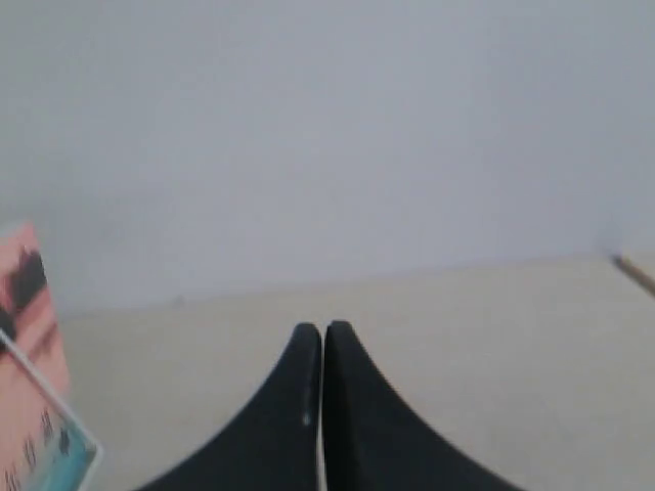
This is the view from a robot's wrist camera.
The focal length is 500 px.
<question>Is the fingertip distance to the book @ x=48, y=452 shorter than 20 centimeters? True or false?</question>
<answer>False.</answer>
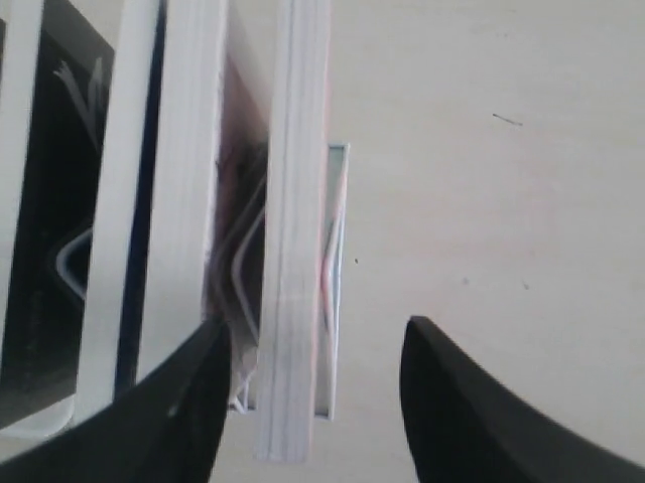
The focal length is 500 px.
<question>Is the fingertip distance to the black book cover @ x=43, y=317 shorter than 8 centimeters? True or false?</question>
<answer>False.</answer>
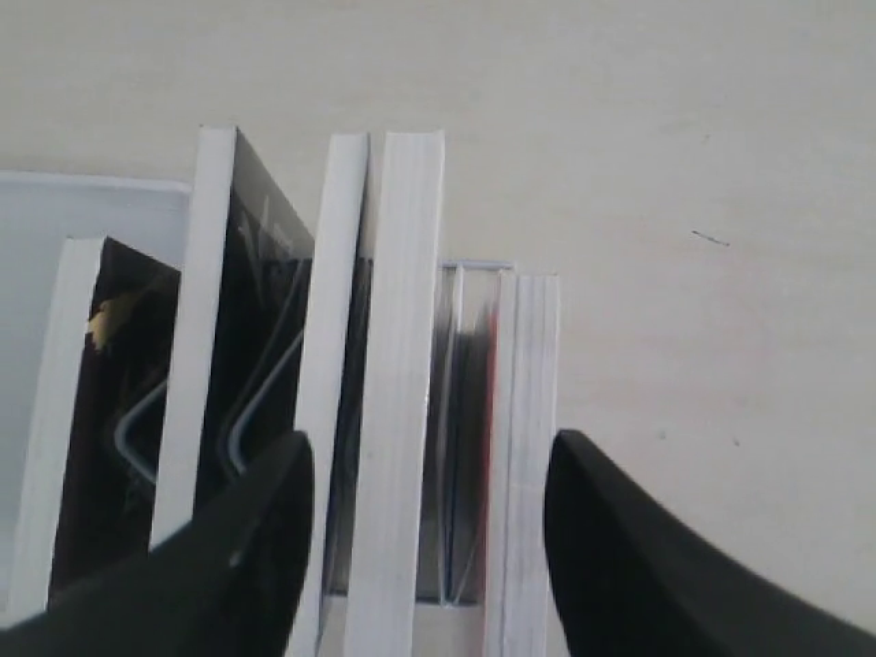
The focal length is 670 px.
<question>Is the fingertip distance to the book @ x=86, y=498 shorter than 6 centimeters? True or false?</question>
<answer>False.</answer>
